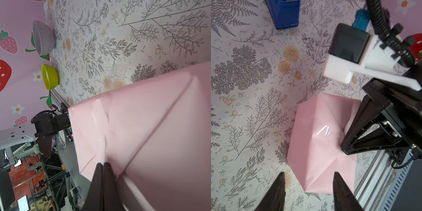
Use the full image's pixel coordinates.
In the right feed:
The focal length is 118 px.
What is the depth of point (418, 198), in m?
0.400
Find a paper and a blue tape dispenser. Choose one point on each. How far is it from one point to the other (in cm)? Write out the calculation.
Paper: pixel (319, 142), depth ≈ 16.8 cm
Blue tape dispenser: pixel (283, 12), depth ≈ 25.8 cm
Offset in the image plane ≈ 25.3 cm
Depth offset = 25.8 - 16.8 = 9.0 cm
Distance = √(offset in the image plane² + depth offset²) = √(25.3² + 9.0²) = 26.9 cm
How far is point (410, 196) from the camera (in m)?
0.388
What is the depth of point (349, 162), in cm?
17.9
